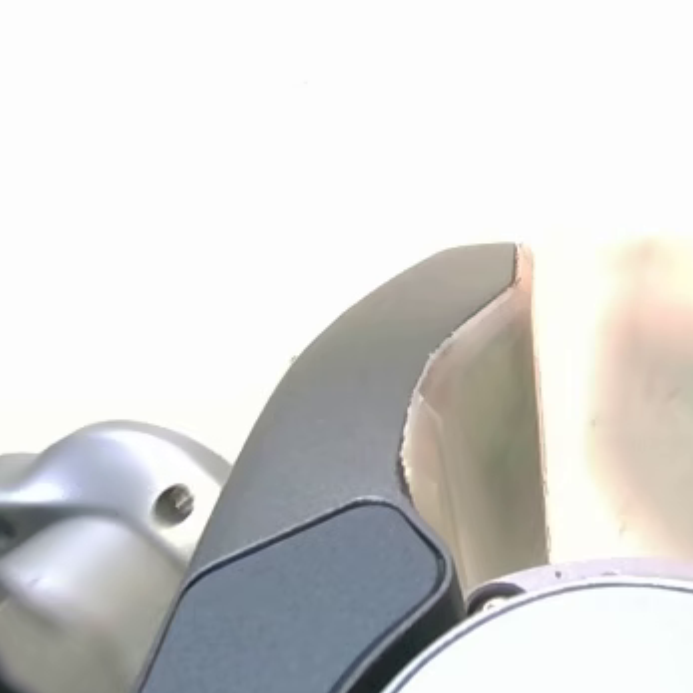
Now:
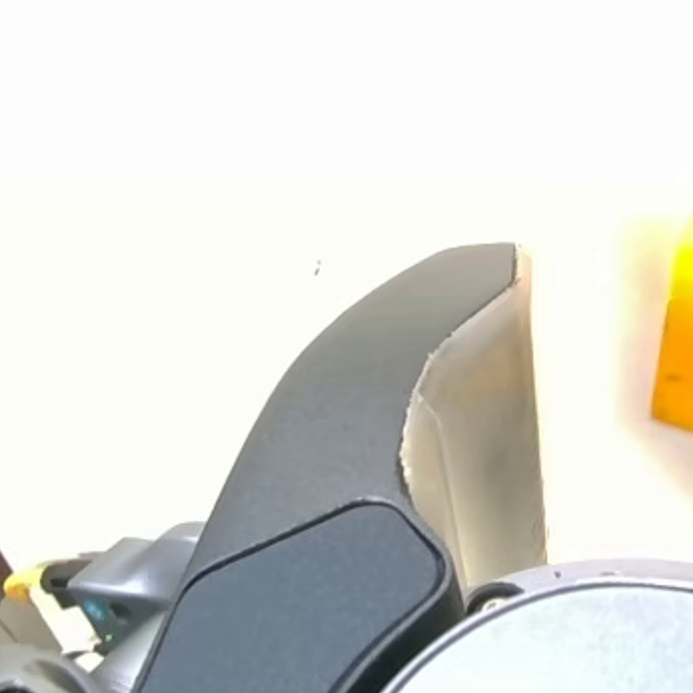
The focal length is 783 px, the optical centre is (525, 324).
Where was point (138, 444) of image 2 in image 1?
[44, 323]
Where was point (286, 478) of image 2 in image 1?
on the gripper
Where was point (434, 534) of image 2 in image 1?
on the gripper
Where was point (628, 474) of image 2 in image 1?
[656, 304]
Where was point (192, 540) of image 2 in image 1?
[105, 437]
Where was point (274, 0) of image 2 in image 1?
out of view
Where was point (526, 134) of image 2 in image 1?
out of view
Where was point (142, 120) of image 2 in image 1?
out of view
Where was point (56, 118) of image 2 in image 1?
out of view
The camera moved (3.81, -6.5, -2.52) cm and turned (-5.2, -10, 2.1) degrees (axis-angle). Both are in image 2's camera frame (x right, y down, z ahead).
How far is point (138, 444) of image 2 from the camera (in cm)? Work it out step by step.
Match in image 1: (44, 323)
Lens distortion: small
With the camera's turn undone = (44, 323) rotated by (5.2, 10, -2.1) degrees = (213, 269)
Parallax in y = 269 - 444 = -175 px
Pixels from centre = 269 - 324 = -55 px
Depth = (focal length * move down - pixels from centre * move ahead) / parallax = (783 * (-6.5) - (-55) * (-2.52)) / (-175) = (-5089.5 - 138.6) / (-175) = -5228.1 / (-175) = 29.9 cm
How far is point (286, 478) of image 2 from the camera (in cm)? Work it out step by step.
Match in image 1: it moves with the camera, so can't triangulate
Estimated depth: about 7.8 cm
